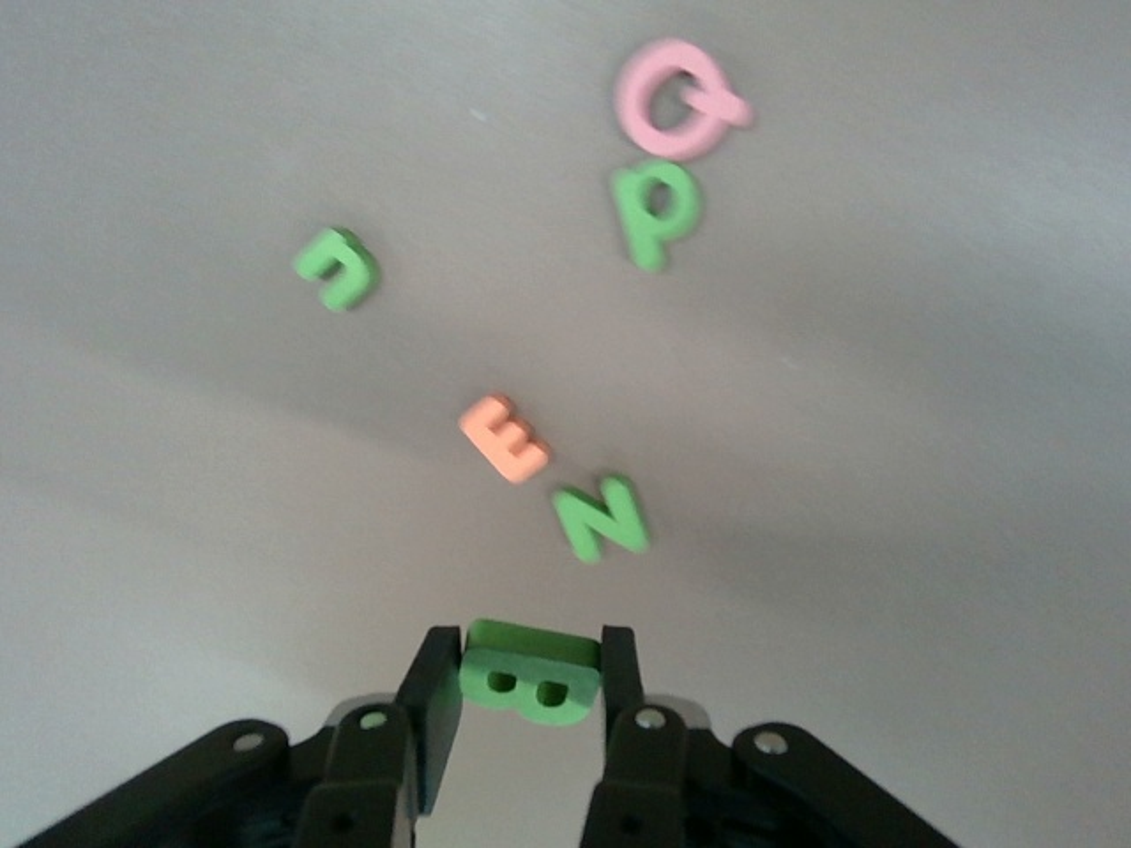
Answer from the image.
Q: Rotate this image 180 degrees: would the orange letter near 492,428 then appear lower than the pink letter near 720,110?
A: No
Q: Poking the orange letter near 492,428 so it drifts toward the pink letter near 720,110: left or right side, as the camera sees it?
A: Left
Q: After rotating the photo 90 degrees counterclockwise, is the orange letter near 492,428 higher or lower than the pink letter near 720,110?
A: Lower
